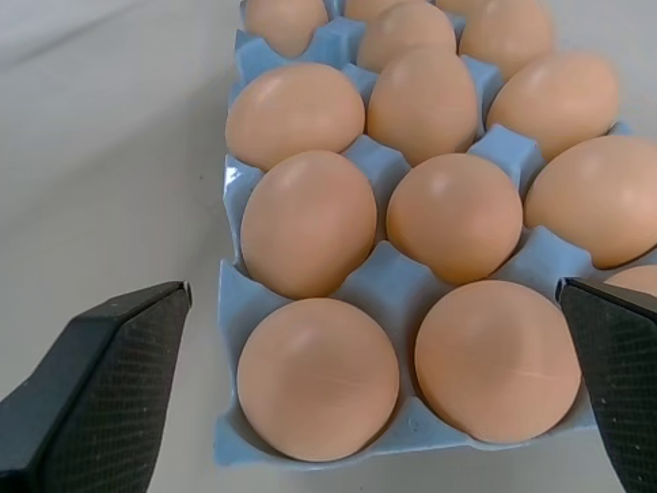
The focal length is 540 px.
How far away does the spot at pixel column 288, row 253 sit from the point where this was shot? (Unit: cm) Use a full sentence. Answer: The camera is separated from the spot at pixel column 288, row 253 by 14 cm.
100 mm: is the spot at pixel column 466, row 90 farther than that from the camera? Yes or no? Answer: Yes.
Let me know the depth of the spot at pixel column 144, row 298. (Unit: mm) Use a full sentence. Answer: In this image, the depth of the spot at pixel column 144, row 298 is roughly 87 mm.
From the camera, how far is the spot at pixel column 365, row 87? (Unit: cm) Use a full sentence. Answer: Along the camera's viewing axis, the spot at pixel column 365, row 87 is 20 cm out.
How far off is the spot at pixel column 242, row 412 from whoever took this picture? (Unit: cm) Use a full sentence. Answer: From the lens, the spot at pixel column 242, row 412 is about 12 cm away.
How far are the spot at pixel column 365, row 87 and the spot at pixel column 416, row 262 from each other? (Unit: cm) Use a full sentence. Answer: The spot at pixel column 365, row 87 and the spot at pixel column 416, row 262 sit about 8 cm from each other.
